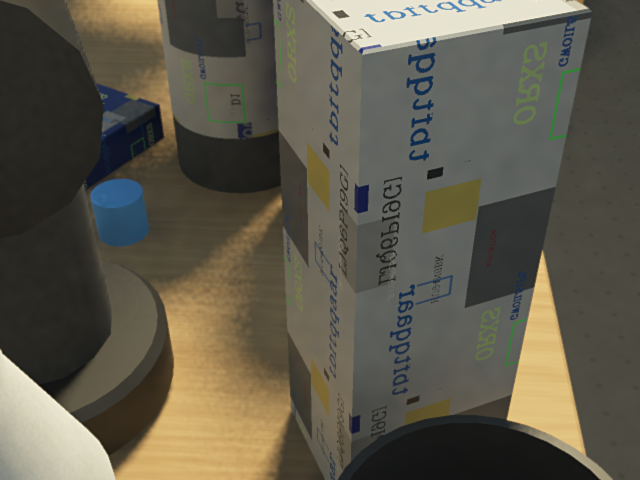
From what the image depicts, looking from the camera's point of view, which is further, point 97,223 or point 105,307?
point 97,223

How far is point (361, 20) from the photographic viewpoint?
0.21 metres

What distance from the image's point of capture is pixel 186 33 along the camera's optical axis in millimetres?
455

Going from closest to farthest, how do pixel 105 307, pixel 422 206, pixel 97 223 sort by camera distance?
pixel 422 206 → pixel 105 307 → pixel 97 223

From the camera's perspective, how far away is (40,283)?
314mm

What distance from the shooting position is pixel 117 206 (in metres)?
0.46

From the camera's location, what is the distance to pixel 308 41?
234 millimetres

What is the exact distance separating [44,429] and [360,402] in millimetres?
139

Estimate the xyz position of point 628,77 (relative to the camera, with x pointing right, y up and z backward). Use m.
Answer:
(0.737, 0.388, -1.940)

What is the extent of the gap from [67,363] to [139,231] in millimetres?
141

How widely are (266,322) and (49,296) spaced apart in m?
0.13

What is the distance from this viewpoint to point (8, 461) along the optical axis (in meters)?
0.15

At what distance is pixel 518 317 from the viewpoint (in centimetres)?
28.8

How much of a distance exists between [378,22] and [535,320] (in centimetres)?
25.0

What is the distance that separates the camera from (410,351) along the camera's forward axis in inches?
10.85

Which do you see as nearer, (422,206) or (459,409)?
(422,206)

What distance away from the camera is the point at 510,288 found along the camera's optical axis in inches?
10.89

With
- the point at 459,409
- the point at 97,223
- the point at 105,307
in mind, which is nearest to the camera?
the point at 459,409

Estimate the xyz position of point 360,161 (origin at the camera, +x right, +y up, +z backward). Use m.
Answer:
(0.011, 0.021, -0.219)

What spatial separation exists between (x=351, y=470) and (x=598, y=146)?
1594 mm

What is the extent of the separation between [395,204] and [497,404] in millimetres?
120

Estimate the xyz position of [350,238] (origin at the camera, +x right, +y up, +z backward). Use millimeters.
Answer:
(9, 0, -241)
